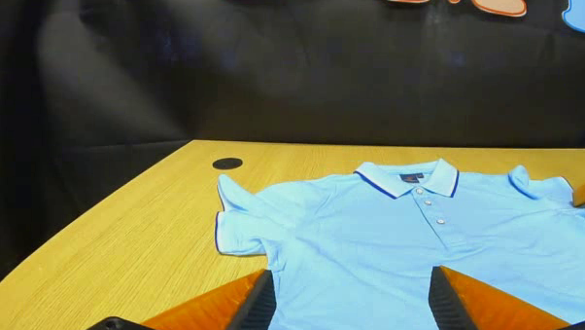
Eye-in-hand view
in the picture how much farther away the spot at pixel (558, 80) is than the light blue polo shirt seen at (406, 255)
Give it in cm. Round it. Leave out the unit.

20

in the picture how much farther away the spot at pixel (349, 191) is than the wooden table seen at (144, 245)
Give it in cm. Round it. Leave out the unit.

13

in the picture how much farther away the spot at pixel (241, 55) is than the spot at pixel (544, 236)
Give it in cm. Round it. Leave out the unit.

32

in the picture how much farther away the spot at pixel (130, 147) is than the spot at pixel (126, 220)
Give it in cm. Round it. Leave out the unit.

30

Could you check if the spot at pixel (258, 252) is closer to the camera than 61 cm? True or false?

true

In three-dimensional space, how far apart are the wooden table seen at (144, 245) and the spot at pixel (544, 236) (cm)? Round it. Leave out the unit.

44

